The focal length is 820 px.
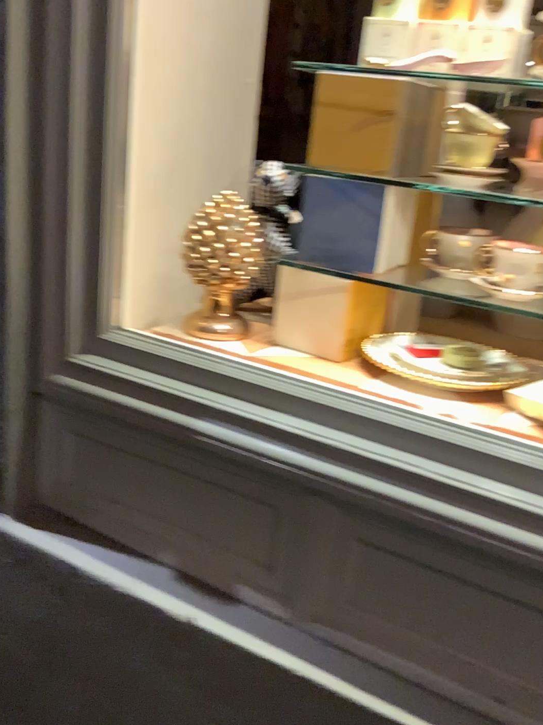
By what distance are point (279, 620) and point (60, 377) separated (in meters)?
0.51

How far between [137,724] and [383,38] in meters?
1.16

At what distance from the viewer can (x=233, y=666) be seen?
3.75 feet

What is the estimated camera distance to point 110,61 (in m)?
1.19

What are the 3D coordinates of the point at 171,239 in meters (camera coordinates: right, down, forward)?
(-0.18, -0.22, 1.47)

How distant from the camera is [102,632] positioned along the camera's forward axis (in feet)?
4.19

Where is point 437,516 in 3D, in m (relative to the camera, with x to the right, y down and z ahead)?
(0.20, 0.19, 1.00)

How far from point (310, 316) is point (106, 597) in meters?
0.55

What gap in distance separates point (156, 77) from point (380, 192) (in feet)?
1.35

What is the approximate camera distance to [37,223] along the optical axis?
125 cm

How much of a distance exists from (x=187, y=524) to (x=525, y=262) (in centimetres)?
66

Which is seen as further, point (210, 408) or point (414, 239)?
point (414, 239)

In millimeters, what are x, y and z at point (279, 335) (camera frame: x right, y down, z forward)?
(14, -46, 1396)

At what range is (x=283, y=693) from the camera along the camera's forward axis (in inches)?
43.6

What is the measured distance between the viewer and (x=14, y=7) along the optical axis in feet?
3.78

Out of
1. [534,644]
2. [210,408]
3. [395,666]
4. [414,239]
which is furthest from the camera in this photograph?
[414,239]

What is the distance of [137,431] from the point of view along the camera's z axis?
1254 millimetres

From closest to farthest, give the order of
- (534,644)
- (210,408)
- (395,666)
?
(534,644), (395,666), (210,408)

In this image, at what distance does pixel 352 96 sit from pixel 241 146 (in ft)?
1.38

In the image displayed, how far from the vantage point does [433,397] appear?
3.89ft

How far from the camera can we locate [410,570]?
3.51 feet

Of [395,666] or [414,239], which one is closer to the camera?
[395,666]
